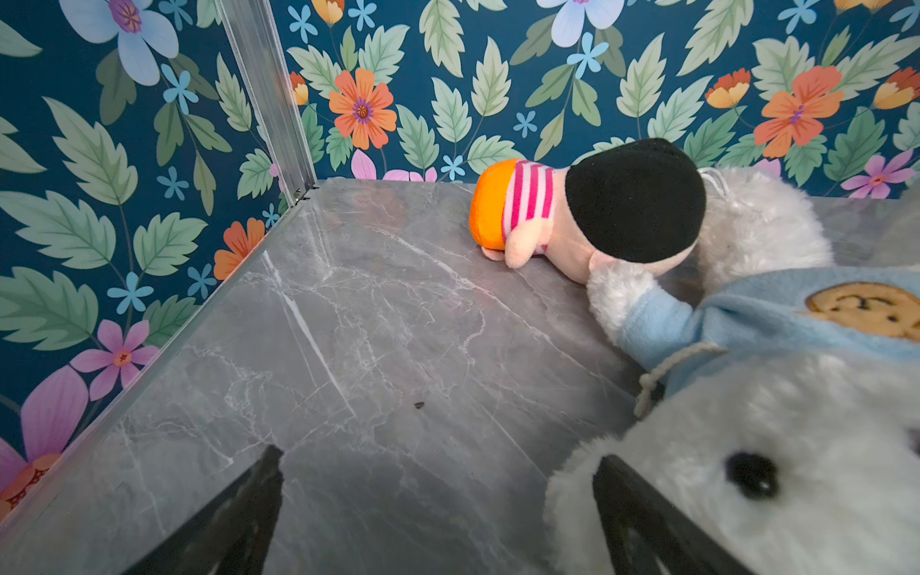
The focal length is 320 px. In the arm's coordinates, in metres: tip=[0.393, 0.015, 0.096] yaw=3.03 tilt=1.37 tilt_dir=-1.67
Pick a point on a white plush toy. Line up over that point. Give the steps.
White plush toy: pixel (781, 448)
Spot straight below the gripper: (450, 557)
Gap right in the image ≈ 0.088 m
Gap up in the image ≈ -0.001 m
Image right, in the arm's axes = (cos(yaw), sin(yaw)) = (cos(3.03), sin(3.03)) = (-0.994, 0.111)
Image up, in the arm's axes = (-sin(yaw), cos(yaw)) = (-0.111, -0.994)
Move = gap right × image right + gap up × image up = 0.088 × (-0.994, 0.111) + (-0.001) × (-0.111, -0.994) = (-0.087, 0.011) m
New position = tip + move = (0.393, 0.015) + (-0.087, 0.011) = (0.306, 0.026) m
Distance to move = √((-0.087)² + 0.011²) = 0.088 m
Lined up before moving (within 0.02 m)? 0.088 ≥ 0.02, so no
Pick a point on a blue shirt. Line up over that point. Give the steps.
Blue shirt: pixel (825, 308)
Spot straight below the gripper: (450, 557)
Gap right in the image ≈ 0.149 m
Gap up in the image ≈ 0.051 m
Image right, in the arm's axes = (cos(yaw), sin(yaw)) = (cos(3.03), sin(3.03)) = (-0.994, 0.111)
Image up, in the arm's axes = (-sin(yaw), cos(yaw)) = (-0.111, -0.994)
Move = gap right × image right + gap up × image up = 0.149 × (-0.994, 0.111) + 0.051 × (-0.111, -0.994) = (-0.154, -0.034) m
New position = tip + move = (0.393, 0.015) + (-0.154, -0.034) = (0.239, -0.019) m
Distance to move = √((-0.154)² + (-0.034)²) = 0.158 m
Lined up before moving (within 0.02 m)? 0.158 ≥ 0.02, so no
